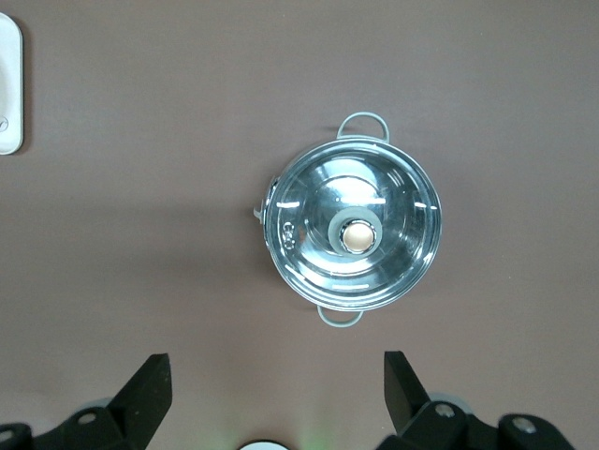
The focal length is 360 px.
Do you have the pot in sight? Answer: yes
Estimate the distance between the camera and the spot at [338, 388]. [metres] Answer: 0.689 m
